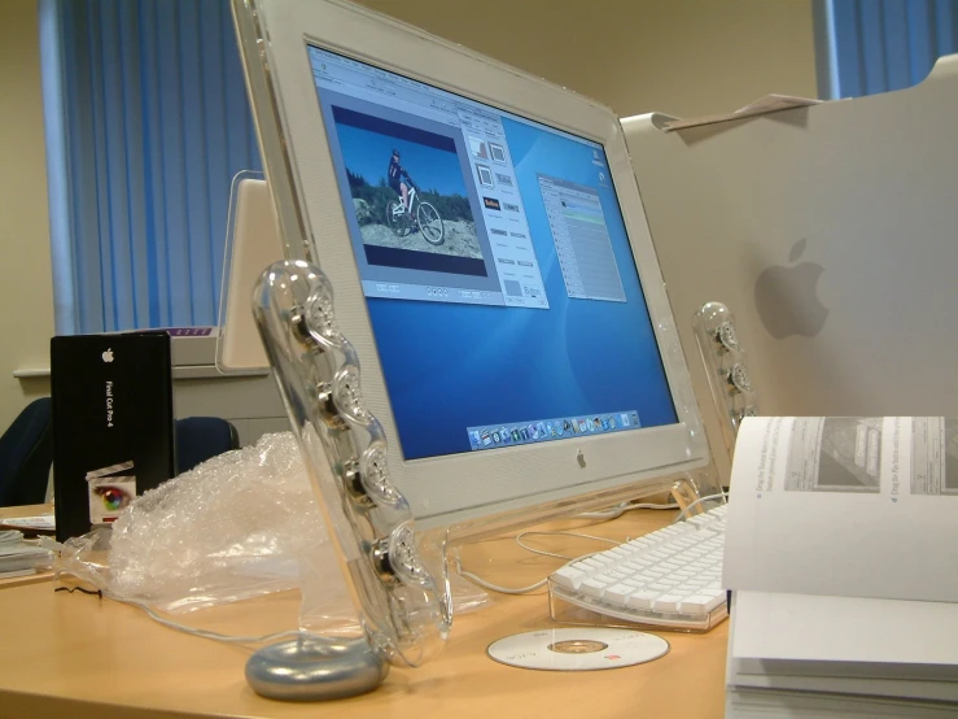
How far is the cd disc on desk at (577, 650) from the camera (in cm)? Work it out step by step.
Edge pixels: (487, 648), (669, 648)
True size ~ 11.8 cm
Apparent size = 669 - 487 = 182 px
Focal length ~ 950 px
Depth = focal length * true size / apparent size = 950 * 11.8 / 182 = 61.6 cm
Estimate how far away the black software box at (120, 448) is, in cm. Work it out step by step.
Edge pixels: (80, 334), (87, 533)
True size ~ 23.9 cm
Apparent size = sqrt((87 - 80)**2 + (533 - 334)**2) = 199 px
Depth = focal length * true size / apparent size = 950 * 23.9 / 199 = 114.1 cm
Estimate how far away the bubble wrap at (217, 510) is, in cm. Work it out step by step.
Edge pixels: (108, 569), (315, 500)
True size ~ 21.0 cm
Apparent size = sqrt((315 - 108)**2 + (569 - 500)**2) = 218 px
Depth = focal length * true size / apparent size = 950 * 21.0 / 218 = 91.5 cm
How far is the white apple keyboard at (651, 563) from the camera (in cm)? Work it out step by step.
Edge pixels: (549, 577), (722, 576)
True size ~ 13.0 cm
Apparent size = sqrt((722 - 549)**2 + (577 - 576)**2) = 173 px
Depth = focal length * true size / apparent size = 950 * 13.0 / 173 = 71.4 cm
